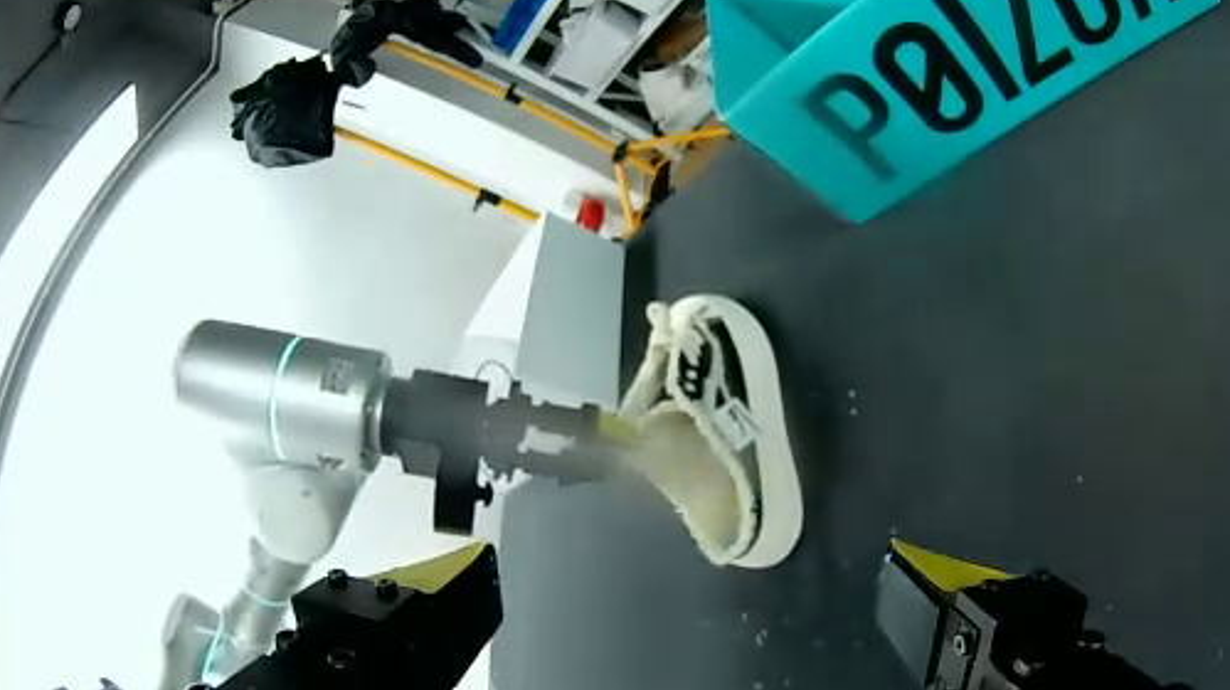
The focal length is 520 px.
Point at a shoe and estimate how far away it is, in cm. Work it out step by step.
Pixel: (703, 402)
Opposite edges: (628, 451), (783, 421)
Apparent span = sqrt((783 - 628)^2 + (451 - 421)^2) = 158 px
Real span ≈ 12.4 cm
Depth = focal length * real span / apparent span = 520 * 12.4 / 158 = 40.8 cm
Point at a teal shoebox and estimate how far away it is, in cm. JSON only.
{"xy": [851, 62], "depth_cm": 27.7}
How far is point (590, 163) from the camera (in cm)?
229.7
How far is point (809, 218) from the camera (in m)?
0.466
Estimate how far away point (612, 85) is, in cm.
242.1
